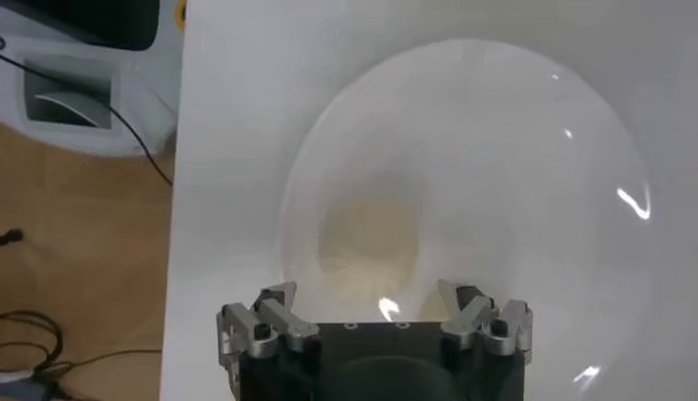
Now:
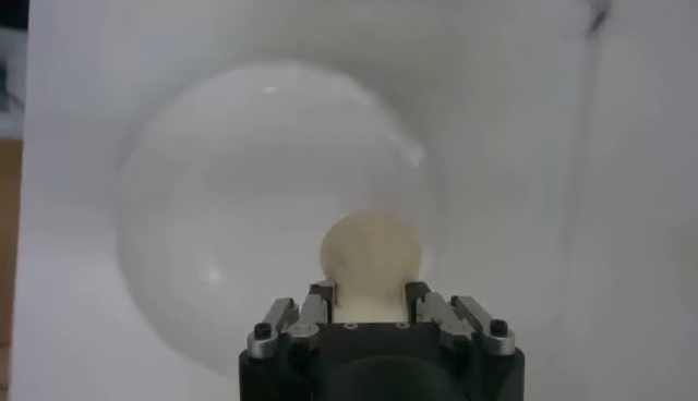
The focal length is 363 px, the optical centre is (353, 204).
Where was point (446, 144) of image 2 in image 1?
[663, 123]
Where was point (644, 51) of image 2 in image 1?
out of view
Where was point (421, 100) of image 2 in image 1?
[630, 68]
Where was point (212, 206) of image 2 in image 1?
[385, 207]
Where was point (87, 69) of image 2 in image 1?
[245, 48]
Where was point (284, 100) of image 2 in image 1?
[474, 73]
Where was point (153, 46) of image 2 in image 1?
[316, 17]
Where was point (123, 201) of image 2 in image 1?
[290, 202]
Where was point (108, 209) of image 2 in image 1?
[267, 213]
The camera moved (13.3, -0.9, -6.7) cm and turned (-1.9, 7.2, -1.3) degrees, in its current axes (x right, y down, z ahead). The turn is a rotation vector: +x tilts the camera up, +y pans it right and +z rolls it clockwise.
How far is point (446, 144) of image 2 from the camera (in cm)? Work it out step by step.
Match in image 1: (663, 123)
Lens distortion: small
Without the rotation = (663, 123) rotated by (1.9, -7.2, 1.3) degrees = (595, 124)
Disparity in x = 595 - 446 = 149 px
Pixels from centre = 595 - 353 = 242 px
Depth = (focal length * move right - pixels from centre * move ahead) / disparity = (363 * 13.3 - 242 * (-6.7)) / 149 = (4827.9 - (-1621.4)) / 149 = 6449.3 / 149 = 43.3 cm
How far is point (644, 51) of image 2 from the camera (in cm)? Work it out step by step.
Match in image 1: out of view, so can't triangulate
Depth ≈ 47.4 cm
